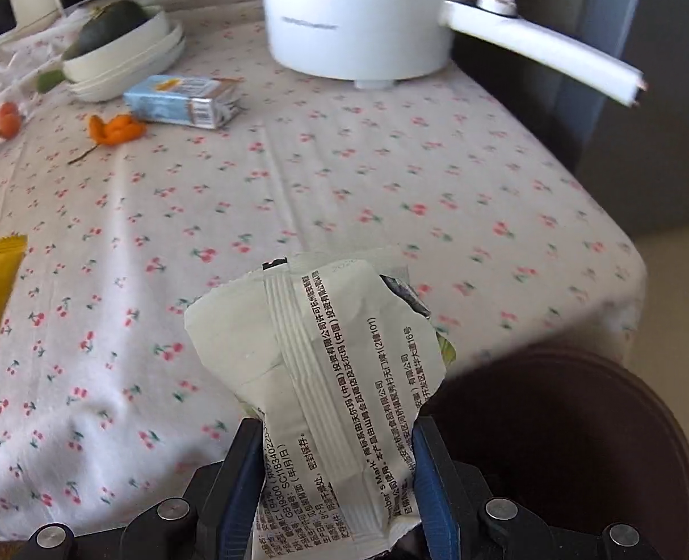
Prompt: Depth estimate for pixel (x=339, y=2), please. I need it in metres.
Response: 0.321 m.

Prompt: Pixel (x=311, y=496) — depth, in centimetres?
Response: 9.9 cm.

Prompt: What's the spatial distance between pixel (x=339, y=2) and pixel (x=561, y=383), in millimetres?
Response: 397 mm.

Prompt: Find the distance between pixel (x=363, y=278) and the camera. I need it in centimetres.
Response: 11.2 cm.

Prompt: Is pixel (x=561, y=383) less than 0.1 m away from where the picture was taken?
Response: No.

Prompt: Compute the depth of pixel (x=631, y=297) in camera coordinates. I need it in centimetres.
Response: 23.1 cm.

